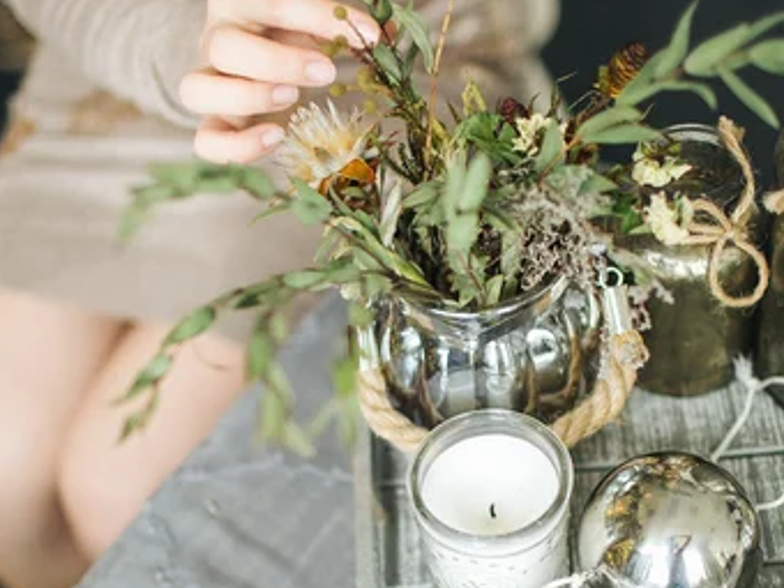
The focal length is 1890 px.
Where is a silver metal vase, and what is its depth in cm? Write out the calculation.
Location: (490, 353)
Edge pixels: (379, 360), (598, 344)
Apparent size = √((598 − 379)² + (360 − 344)²) = 220 px
Real size ≈ 8.9 cm
Depth = focal length × real size / apparent size = 1890 × 8.9 / 220 = 76.5 cm
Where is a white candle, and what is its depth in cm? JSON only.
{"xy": [492, 513], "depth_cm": 76.2}
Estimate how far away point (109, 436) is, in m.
1.000
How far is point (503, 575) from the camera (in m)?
0.742
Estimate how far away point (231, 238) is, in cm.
101.6
